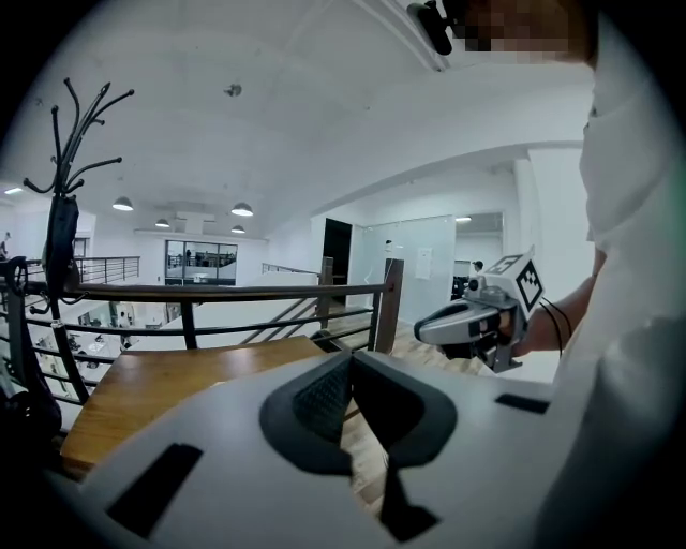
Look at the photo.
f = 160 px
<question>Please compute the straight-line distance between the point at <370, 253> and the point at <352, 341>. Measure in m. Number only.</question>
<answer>2.66</answer>
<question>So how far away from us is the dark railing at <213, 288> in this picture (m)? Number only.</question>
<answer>0.68</answer>
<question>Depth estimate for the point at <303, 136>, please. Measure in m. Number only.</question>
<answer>2.50</answer>
